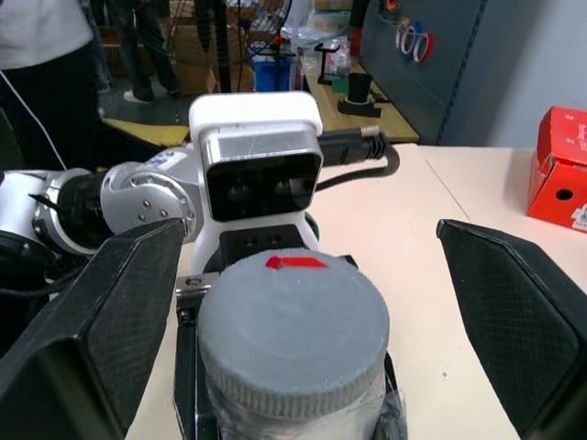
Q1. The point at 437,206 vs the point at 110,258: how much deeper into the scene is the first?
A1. 43.1cm more distance.

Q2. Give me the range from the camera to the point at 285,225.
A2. About 16.2cm.

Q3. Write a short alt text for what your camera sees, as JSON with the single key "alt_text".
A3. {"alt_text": "Close view between two dark gripper fingers in a workshop, with a robot arm, a pale table and people's legs in the background."}

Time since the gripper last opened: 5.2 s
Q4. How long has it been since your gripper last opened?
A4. It has been 5.2 s since my gripper last opened.

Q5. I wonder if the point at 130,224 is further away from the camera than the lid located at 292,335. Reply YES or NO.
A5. YES

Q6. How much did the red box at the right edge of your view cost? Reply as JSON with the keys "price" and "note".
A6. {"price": null, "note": "The photo doesn't show what the red box cost, so I can't tell."}

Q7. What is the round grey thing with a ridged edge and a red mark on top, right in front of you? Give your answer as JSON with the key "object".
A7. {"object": "a screw-on lid on a clear container"}

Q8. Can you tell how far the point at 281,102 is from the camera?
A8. 13.1cm, roughly.

